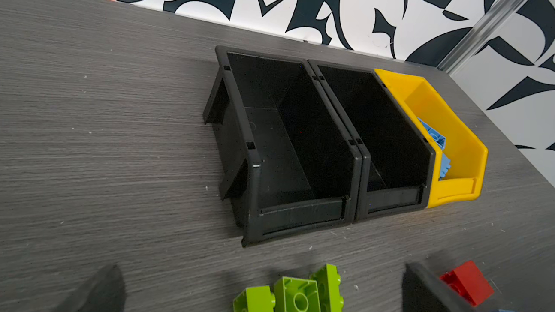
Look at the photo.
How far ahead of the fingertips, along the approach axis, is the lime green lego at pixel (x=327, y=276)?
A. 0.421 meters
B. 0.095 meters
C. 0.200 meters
B
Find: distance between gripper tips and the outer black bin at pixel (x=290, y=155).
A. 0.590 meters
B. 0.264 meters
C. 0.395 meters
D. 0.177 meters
B
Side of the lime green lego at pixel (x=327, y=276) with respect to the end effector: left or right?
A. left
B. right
B
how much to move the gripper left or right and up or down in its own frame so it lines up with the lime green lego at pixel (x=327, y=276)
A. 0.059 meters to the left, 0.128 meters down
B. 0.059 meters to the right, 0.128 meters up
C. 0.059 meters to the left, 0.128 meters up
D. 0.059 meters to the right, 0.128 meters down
D
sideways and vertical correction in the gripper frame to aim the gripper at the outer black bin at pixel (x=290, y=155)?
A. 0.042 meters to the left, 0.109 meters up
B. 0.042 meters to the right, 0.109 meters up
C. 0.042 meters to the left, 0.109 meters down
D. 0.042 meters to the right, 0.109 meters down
D
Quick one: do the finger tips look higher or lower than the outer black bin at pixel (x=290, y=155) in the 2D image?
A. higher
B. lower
B
